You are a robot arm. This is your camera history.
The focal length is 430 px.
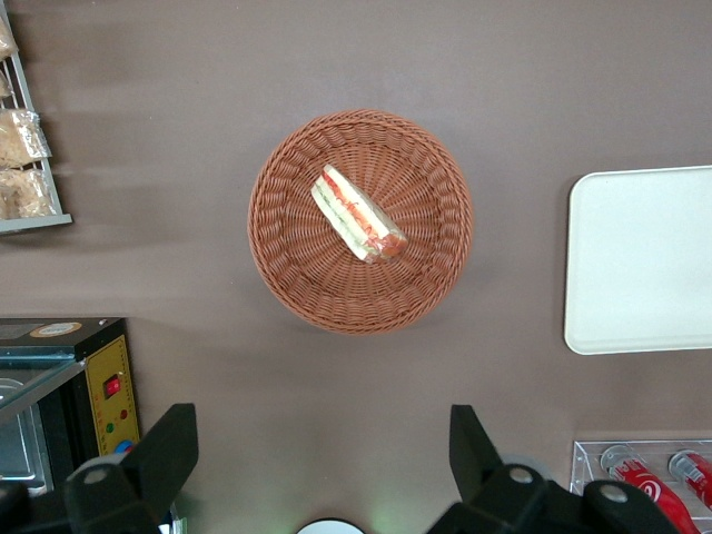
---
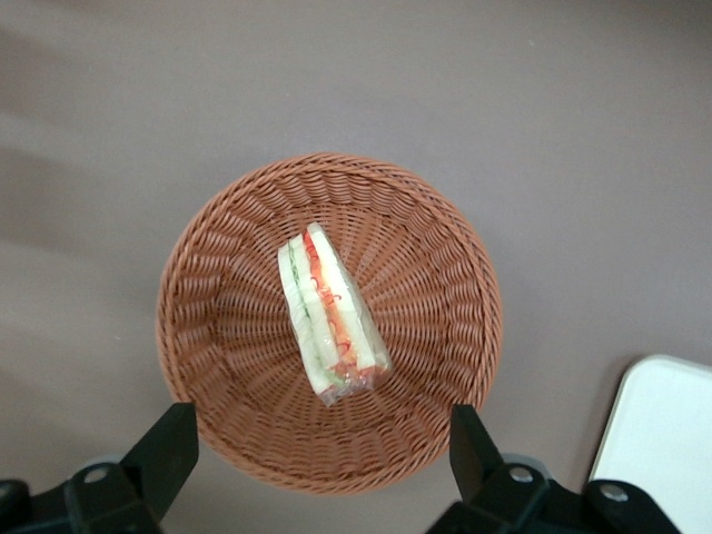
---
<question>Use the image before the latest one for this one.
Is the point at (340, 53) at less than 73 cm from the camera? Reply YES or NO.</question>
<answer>YES</answer>
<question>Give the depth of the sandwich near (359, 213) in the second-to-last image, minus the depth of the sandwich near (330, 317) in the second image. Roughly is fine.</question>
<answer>20 cm</answer>
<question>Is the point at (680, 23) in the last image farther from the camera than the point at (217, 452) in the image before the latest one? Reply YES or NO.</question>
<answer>NO</answer>
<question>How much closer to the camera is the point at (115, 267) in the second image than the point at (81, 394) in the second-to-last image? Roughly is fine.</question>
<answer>14 cm</answer>
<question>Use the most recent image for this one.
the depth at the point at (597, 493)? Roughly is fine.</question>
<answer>10 cm</answer>
